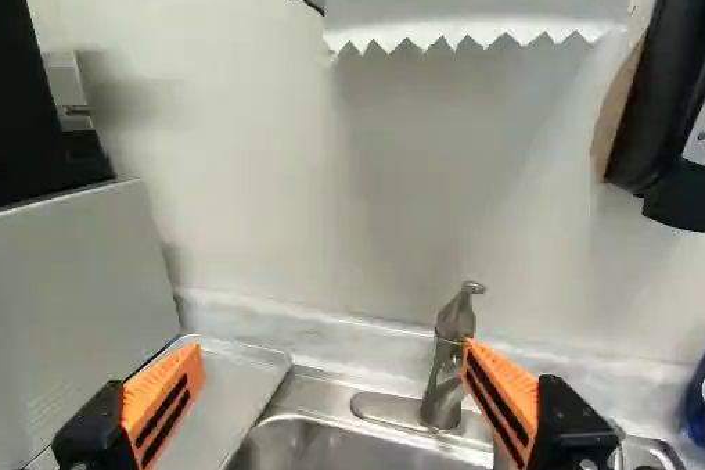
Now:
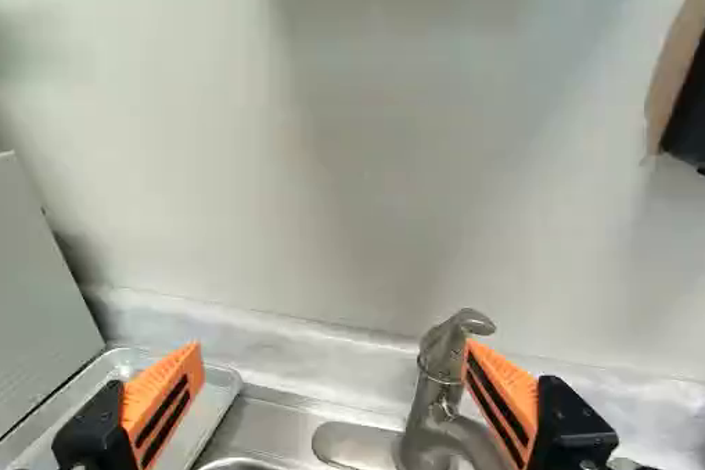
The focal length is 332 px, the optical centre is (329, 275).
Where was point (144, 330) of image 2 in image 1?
[215, 320]
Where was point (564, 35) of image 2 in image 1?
[531, 107]
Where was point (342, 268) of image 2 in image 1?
[376, 268]
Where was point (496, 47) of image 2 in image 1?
[487, 115]
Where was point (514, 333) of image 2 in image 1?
[510, 320]
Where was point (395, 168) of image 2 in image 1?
[418, 193]
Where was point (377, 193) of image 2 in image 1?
[404, 211]
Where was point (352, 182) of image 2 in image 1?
[386, 203]
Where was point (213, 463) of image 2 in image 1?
[273, 418]
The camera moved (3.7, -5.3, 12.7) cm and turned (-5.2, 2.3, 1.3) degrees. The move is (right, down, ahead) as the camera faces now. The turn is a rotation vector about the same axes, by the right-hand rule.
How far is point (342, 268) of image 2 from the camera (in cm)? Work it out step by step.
In image 1: (376, 268)
Lens distortion: small
Without the rotation = (376, 268) rotated by (5.2, -2.3, -1.3) degrees = (362, 237)
Shift in y = 237 − 268 = -31 px
Pixels from centre = 237 − 275 = -38 px
Depth = (focal length × move down − pixels from centre × move ahead) / shift = (332 × (-5.3) − (-38) × 12.7) / (-31) = (-1759.6 − (-482.6)) / (-31) = -1277 / (-31) = 41.2 cm
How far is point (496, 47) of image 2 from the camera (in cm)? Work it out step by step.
In image 1: (487, 115)
Lens distortion: small
Without the rotation = (487, 115) rotated by (5.2, -2.3, -1.3) degrees = (474, 76)
Shift in y = 76 − 47 = 29 px
Pixels from centre = 76 − 275 = -199 px
Depth = (focal length × move down − pixels from centre × move ahead) / shift = (332 × (-5.3) − (-199) × 12.7) / 29 = (-1759.6 − (-2527.3)) / 29 = 767.7 / 29 = 26.5 cm
